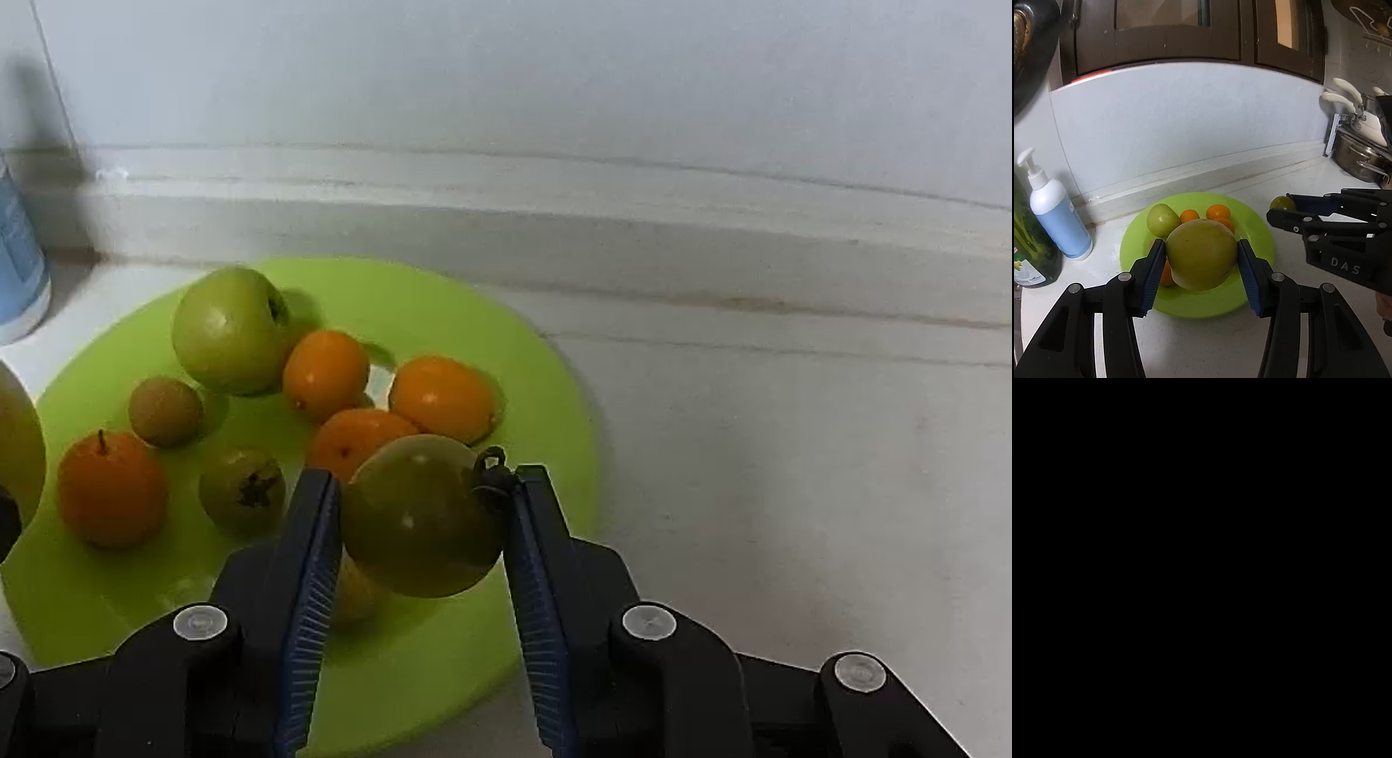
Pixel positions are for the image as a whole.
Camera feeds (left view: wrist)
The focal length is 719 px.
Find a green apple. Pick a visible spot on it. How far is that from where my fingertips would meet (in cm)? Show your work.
Where the fingertips would meet: pixel (427, 491), depth ≈ 12.9 cm
Green apple: pixel (232, 330), depth ≈ 26.2 cm
Ahead = object depth − fingertip depth = 26.2 − 12.9 = 13.3 cm
Right of the fingertips ≈ -7.2 cm
Down from the fingertips ≈ -2.3 cm
Straight-line distance = √(ahead² + right² + down²) = √(13.3² + (-7.2)² + (-2.3)²) = 15.3 cm
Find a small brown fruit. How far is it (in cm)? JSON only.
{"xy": [168, 411], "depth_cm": 25.6}
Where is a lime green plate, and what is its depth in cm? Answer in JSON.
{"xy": [529, 357], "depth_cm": 27.5}
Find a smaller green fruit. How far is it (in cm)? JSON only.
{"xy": [423, 515], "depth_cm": 11.0}
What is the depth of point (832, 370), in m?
0.284
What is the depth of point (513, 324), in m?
0.287
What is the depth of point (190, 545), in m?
0.233
